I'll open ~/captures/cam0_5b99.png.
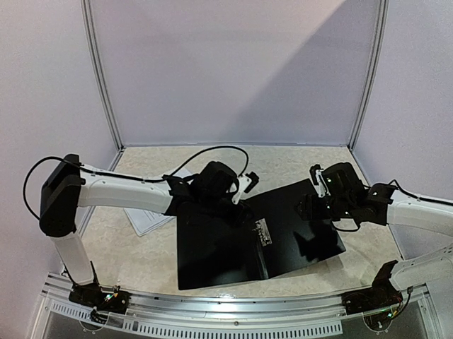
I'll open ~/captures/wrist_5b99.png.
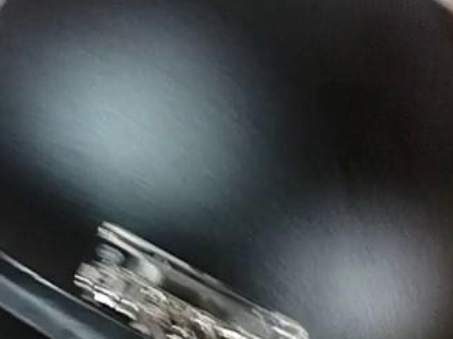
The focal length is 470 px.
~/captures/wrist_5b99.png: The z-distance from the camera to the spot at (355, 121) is 27.4 cm.
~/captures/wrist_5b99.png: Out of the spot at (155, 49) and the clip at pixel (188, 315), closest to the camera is the clip at pixel (188, 315).
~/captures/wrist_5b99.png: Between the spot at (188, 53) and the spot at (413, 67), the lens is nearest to the spot at (188, 53).
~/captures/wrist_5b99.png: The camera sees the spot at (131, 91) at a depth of 24.1 cm.
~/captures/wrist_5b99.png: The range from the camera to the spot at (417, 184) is 26.9 cm.
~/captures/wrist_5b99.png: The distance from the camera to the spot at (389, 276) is 23.7 cm.
